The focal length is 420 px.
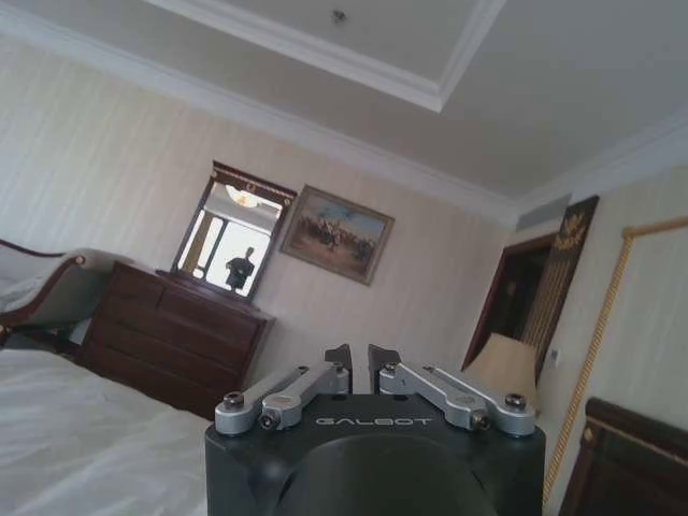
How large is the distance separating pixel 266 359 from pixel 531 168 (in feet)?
8.07

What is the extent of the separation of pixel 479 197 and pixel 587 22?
2.03 metres

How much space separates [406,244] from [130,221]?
2314 mm

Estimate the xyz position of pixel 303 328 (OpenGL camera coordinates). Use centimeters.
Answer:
(-29.2, -55.0, -346.0)

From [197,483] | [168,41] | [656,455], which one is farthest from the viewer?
[168,41]

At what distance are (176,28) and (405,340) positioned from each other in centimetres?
284.5

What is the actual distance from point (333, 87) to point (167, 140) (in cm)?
161.2

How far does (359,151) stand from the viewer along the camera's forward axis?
358.8cm

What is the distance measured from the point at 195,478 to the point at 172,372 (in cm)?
201.9

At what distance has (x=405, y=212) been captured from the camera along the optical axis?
3559 millimetres

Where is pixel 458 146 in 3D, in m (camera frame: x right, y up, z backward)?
(0.844, 0.814, -2.981)

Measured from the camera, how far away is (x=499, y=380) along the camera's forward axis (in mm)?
2050

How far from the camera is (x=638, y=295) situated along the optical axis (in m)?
1.77

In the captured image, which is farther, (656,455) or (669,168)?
(669,168)

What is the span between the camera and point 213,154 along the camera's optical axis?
3.56 metres

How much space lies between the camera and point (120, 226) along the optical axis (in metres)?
3.49

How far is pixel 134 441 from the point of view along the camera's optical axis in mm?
1134

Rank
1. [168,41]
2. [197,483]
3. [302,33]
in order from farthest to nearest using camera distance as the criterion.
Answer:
1. [168,41]
2. [302,33]
3. [197,483]

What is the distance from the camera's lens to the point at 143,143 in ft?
11.66

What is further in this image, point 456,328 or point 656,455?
point 456,328

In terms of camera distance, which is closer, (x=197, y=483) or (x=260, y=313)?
(x=197, y=483)

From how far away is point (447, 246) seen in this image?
354.3 centimetres

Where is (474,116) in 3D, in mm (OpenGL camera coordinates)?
(815, 874, -2529)
